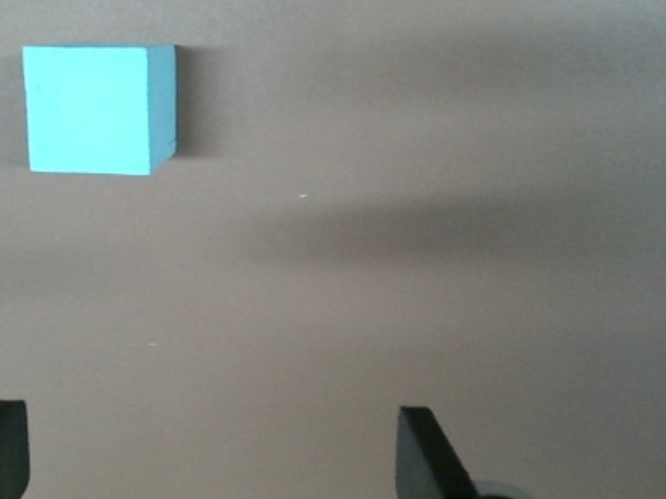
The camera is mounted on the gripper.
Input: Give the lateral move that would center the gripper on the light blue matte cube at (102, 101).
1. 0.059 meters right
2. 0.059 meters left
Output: 2
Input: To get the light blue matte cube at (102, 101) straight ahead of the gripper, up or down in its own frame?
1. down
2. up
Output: 2
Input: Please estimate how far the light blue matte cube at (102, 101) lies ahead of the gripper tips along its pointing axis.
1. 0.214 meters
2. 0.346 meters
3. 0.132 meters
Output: 3
